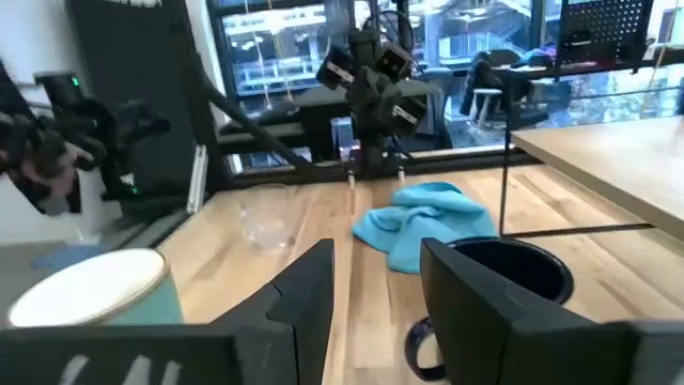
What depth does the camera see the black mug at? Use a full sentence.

The depth of the black mug is 29.1 centimeters.

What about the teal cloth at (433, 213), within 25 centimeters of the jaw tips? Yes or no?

No.

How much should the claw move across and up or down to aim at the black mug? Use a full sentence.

Lining up the fingers on the black mug means moving them 13.5 centimeters right and 10.1 centimeters down.

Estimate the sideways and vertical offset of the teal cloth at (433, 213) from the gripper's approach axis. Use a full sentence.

In the gripper frame, pointing the fingers straight at the teal cloth at (433, 213) calls for a shift of 11.5 centimeters right and 15.3 centimeters down.

